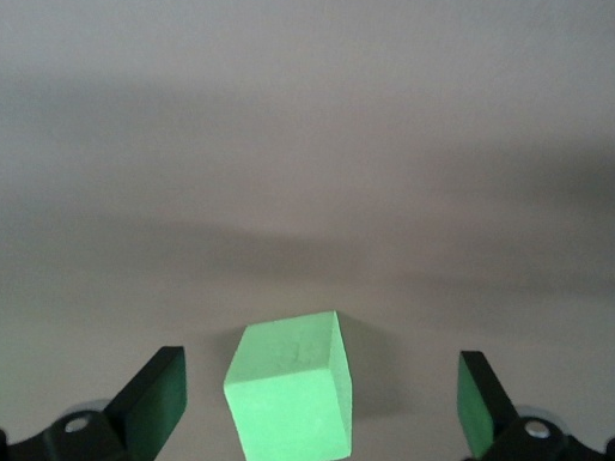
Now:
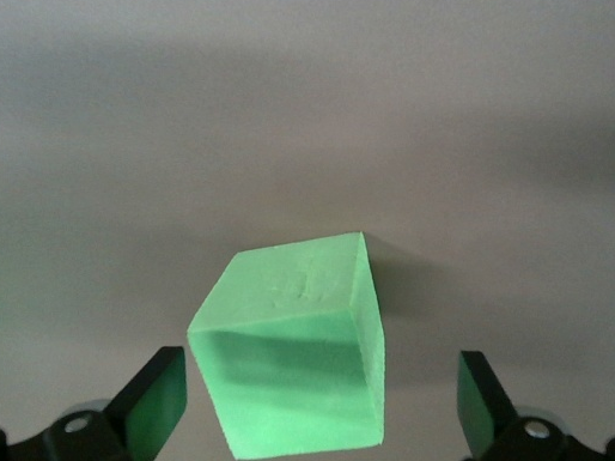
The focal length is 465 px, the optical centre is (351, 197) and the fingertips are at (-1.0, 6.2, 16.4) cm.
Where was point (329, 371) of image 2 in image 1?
[315, 410]
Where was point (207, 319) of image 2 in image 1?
[235, 375]
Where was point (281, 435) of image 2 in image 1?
[283, 454]
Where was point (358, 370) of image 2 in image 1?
[333, 408]
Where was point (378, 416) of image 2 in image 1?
[347, 438]
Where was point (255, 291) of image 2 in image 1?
[265, 356]
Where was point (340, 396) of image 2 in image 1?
[322, 426]
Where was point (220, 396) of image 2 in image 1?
[243, 430]
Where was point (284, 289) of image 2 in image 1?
[284, 354]
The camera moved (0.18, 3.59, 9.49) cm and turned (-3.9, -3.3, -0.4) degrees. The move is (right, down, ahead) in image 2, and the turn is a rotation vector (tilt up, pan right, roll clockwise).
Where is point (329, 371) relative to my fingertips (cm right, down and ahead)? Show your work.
In image 1: (315, 410)
Lens distortion: small
Without the rotation = (315, 410) rotated by (3.9, 3.3, 0.4) degrees = (341, 372)
Parallax in x = 341 − 329 = 12 px
Pixels from centre = 341 − 351 = -10 px
Depth = (focal length × move right − pixels from centre × move ahead) / parallax = (465 × 0.18 − (-10) × 9.49) / 12 = (83.7 − (-94.9)) / 12 = 178.6 / 12 = 14.9 cm
Right of the camera = (x − centre x) × depth / focal length = (329 − 351) × 14.9 / 465 = -0.7 cm
Down from the camera = (y − centre y) × depth / focal length = (371 − 197) × 14.9 / 465 = 5.6 cm
From the fingertips = (right, down, depth) − fingertips = (-0.7, 5.6, 14.9) − (-1.0, 6.2, 16.4) = (0.3, -0.6, -1.5) cm
Between the fingers? yes
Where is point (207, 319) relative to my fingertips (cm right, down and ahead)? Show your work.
In image 1: (235, 375)
Lens distortion: small
Without the rotation = (235, 375) rotated by (3.9, 3.3, 0.4) degrees = (264, 337)
Parallax in x = 264 − 207 = 57 px
Pixels from centre = 264 − 351 = -87 px
Depth = (focal length × move right − pixels from centre × move ahead) / parallax = (465 × 0.18 − (-87) × 9.49) / 57 = (83.7 − (-825.63)) / 57 = 909.33 / 57 = 16.0 cm
Right of the camera = (x − centre x) × depth / focal length = (207 − 351) × 16.0 / 465 = -5.0 cm
Down from the camera = (y − centre y) × depth / focal length = (319 − 197) × 16.0 / 465 = 4.2 cm
From the fingertips = (right, down, depth) − fingertips = (-5.0, 4.2, 16.0) − (-1.0, 6.2, 16.4) = (-4.0, -2.0, -0.4) cm
Between the fingers? no
